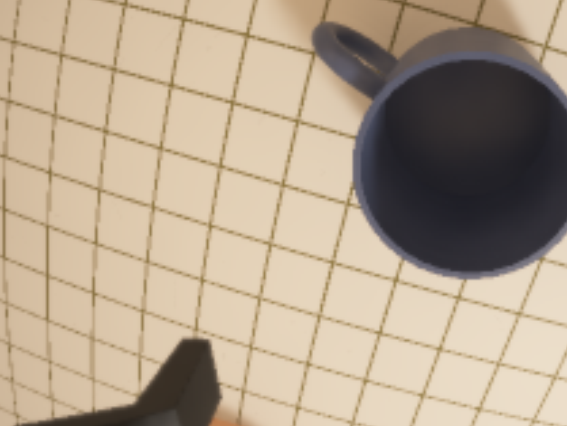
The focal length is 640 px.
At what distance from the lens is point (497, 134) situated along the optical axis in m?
0.30

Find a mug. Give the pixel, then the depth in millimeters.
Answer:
[462,150], 308 millimeters

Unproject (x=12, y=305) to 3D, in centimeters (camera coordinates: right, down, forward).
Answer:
(-19.4, 6.4, 42.9)

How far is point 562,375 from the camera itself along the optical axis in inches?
13.60

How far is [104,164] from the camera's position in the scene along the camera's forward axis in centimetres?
36.7

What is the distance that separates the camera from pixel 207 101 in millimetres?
337

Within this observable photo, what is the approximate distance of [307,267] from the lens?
1.174 feet

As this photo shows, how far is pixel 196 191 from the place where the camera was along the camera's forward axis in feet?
1.17

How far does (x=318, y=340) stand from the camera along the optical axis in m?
0.38

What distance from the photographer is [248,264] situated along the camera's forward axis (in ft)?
1.20
